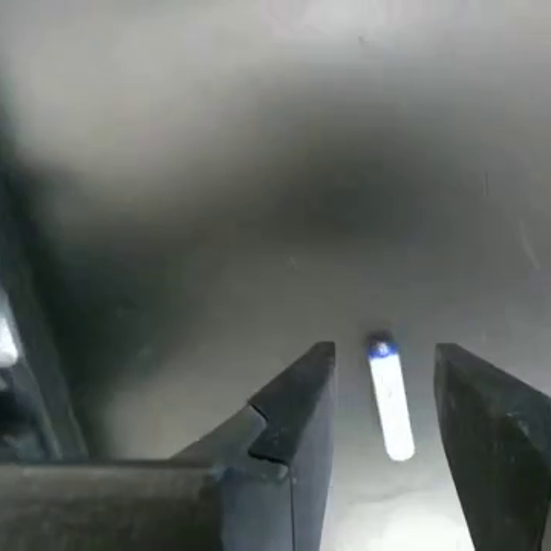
[request] Could you estimate how far the white-and-blue AAA battery near column 383, row 349 is from the fingertips of the gripper? Tell me briefly.
[reply] About 5.9 centimetres straight-line.
